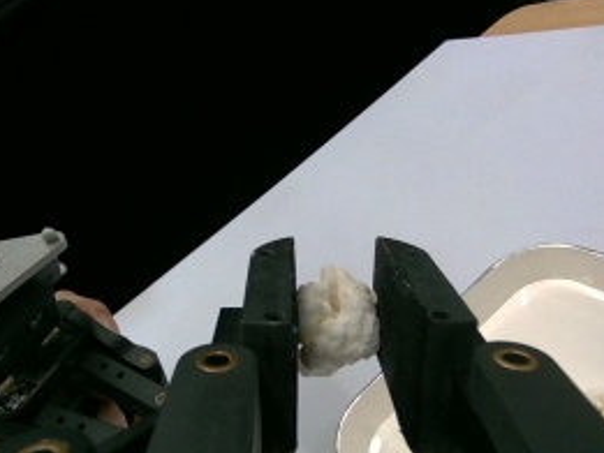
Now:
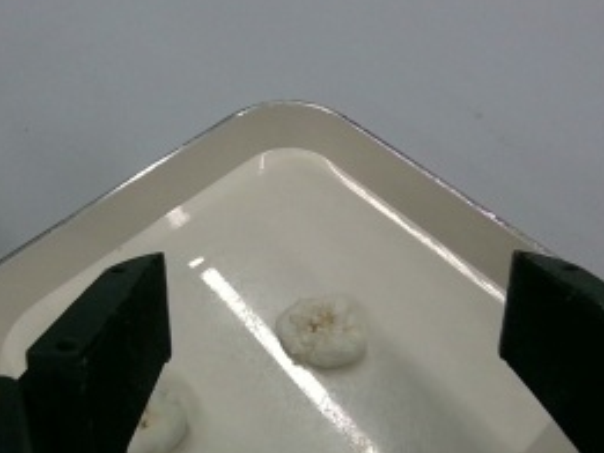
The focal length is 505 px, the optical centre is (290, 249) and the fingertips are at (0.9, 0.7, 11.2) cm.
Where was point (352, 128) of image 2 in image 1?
[591, 254]
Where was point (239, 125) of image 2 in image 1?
[498, 274]
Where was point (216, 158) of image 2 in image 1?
[486, 300]
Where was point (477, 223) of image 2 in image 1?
out of view
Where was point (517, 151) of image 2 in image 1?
out of view
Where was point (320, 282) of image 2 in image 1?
[595, 376]
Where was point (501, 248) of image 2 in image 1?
out of view
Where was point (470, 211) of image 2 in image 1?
out of view
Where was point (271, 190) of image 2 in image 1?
[537, 314]
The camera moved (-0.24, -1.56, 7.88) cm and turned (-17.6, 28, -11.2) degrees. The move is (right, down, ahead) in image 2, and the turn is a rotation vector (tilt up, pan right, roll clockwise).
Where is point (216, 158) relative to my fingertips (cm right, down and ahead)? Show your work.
Match in image 1: (486, 300)
Lens distortion: small
With the camera's turn undone = (486, 300) rotated by (17.6, -28, 11.2) degrees = (233, 154)
Parallax in x = 233 - 216 = 17 px
Pixels from centre = 233 - 290 = -57 px
Depth = (focal length · move right - pixels from centre · move ahead) / parallax = (505 · (-0.24) - (-57) · 7.88) / 17 = (-121.2 - (-449.16)) / 17 = 327.96 / 17 = 19.3 cm
Right of the camera = (x - centre x) · depth / focal length = (216 - 290) · 19.3 / 505 = -2.8 cm
Down from the camera = (y - centre y) · depth / focal length = (158 - 249) · 19.3 / 505 = -3.5 cm
From the fingertips = (right, down, depth) - fingertips = (-2.8, -3.5, 19.3) - (0.9, 0.7, 11.2) = (-3.7, -4.2, 8.1) cm
Is that point where the fingertips would close? no
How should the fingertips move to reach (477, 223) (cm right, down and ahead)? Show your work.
Match in image 1: out of view, so can't triangulate
Depth by eye ≈ 15.4 cm
Right of the camera = (x - centre x) · depth / focal length = (477 - 290) · 15.4 / 505 = 5.7 cm
Down from the camera = (y - centre y) · depth / focal length = (223 - 249) · 15.4 / 505 = -0.8 cm
From the fingertips = (right, down, depth) - fingertips = (5.7, -0.8, 15.4) - (0.9, 0.7, 11.2) = (4.8, -1.5, 4.2) cm
Is that point where the fingertips would close? no
